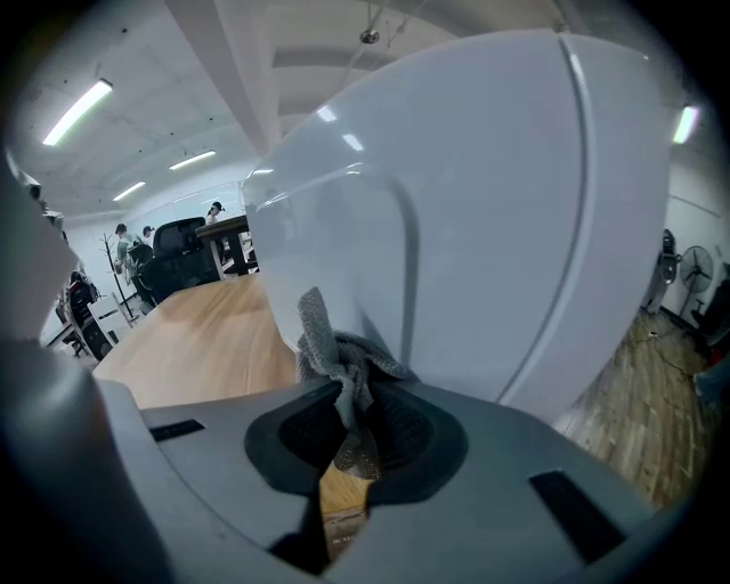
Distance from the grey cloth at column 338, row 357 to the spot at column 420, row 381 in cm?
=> 5.2
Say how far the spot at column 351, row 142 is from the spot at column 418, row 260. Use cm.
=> 5.7
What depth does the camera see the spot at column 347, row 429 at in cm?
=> 8.8
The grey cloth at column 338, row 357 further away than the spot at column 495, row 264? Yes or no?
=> Yes.
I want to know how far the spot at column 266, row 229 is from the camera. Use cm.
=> 15.0
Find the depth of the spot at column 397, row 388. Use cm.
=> 8.1
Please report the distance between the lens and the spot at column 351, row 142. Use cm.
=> 5.9
